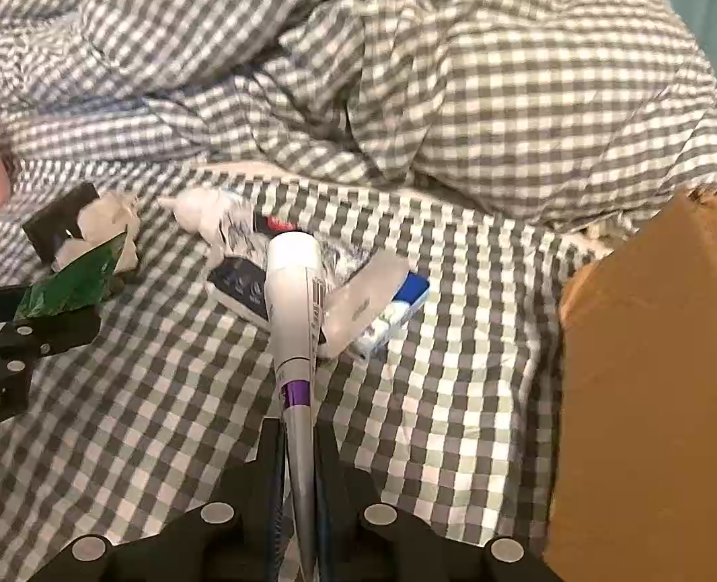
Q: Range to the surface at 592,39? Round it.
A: 26 centimetres
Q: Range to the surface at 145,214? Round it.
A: 34 centimetres
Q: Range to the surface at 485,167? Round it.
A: 31 centimetres
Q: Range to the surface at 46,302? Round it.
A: 14 centimetres
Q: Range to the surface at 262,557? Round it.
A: 6 centimetres
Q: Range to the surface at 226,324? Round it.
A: 27 centimetres
